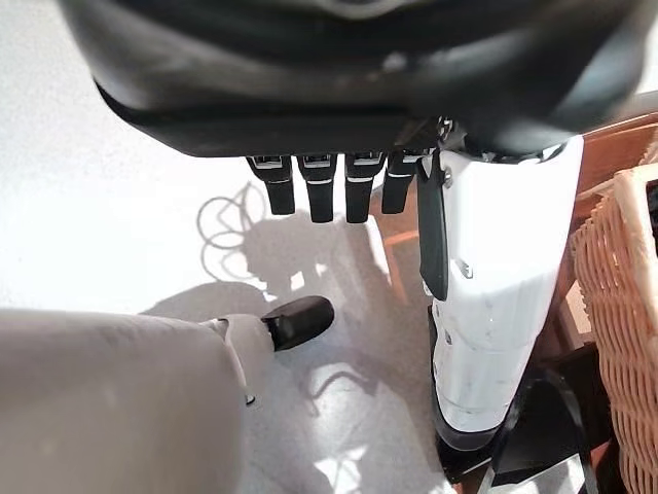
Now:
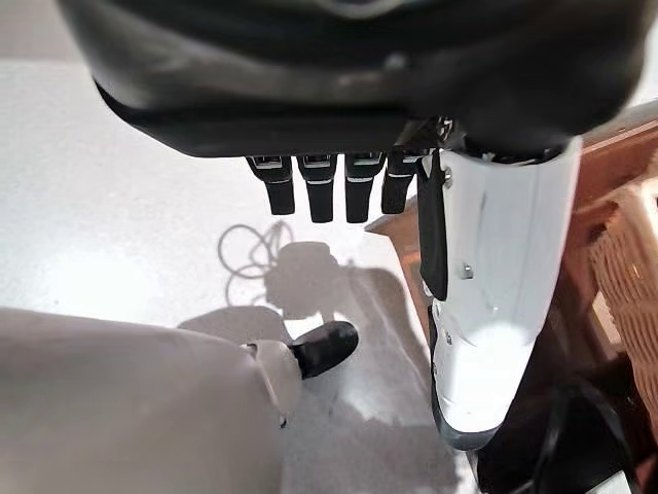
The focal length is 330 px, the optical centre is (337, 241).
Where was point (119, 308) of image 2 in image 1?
[88, 269]
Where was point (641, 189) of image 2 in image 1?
[632, 175]
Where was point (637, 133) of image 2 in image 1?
[630, 123]
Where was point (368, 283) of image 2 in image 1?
[349, 262]
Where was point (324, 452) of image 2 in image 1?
[293, 423]
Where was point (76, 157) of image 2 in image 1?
[46, 107]
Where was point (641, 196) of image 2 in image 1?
[631, 181]
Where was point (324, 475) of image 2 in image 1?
[291, 445]
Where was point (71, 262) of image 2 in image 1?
[37, 219]
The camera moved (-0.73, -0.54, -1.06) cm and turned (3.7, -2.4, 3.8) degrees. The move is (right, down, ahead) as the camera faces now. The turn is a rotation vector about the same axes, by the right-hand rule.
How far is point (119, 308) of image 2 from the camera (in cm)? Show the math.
In image 1: (88, 269)
Lens distortion: small
Without the rotation = (88, 269) rotated by (-3.7, 2.4, -3.8) degrees = (110, 305)
Parallax in x = 110 - 119 = -9 px, too small to triangulate
Depth by eye ~ 50.7 cm
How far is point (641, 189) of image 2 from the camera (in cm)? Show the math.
In image 1: (632, 175)
Lens distortion: small
Without the rotation = (632, 175) rotated by (-3.7, 2.4, -3.8) degrees = (649, 174)
Parallax in y = 174 - 189 = -15 px
Pixels from centre = 174 - 241 = -67 px
Depth = (focal length * move down - pixels from centre * move ahead) / parallax = (330 * (-0.54) - (-67) * (-1.06)) / (-15) = (-178.2 - 71.02) / (-15) = -249.22 / (-15) = 16.6 cm
